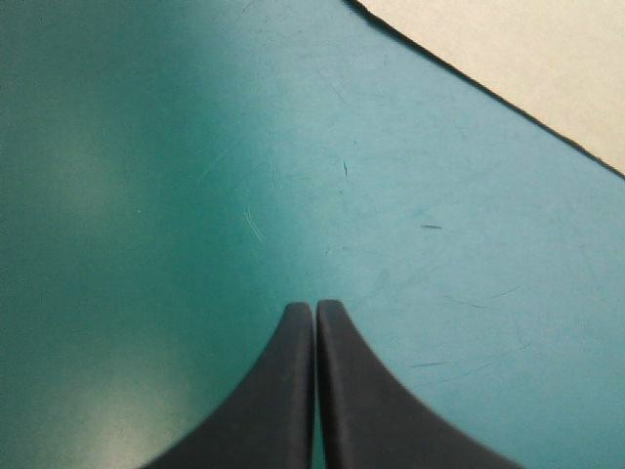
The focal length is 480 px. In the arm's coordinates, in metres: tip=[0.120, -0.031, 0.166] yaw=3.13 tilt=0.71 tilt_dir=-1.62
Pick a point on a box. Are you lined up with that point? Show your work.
Box: pixel (528, 58)
Where the gripper would land if it went straight down: (308, 357)
Error right in the image ≈ 0.122 m
Error up in the image ≈ 0.150 m
Image right, in the arm's axes = (cos(yaw), sin(yaw)) = (cos(3.13), sin(3.13)) = (-1.000, 0.012)
Image up, in the arm's axes = (-sin(yaw), cos(yaw)) = (-0.012, -1.000)
Move = error right · image right + error up · image up = 0.122 · (-1.000, 0.012) + 0.150 · (-0.012, -1.000) = (-0.124, -0.149) m
New position = tip + move = (0.120, -0.031) + (-0.124, -0.149) = (-0.004, -0.180) m
Length of the move = √((-0.124)² + (-0.149)²) = 0.194 m
Lined up (within 0.02 m)? 0.194 ≥ 0.02, so no
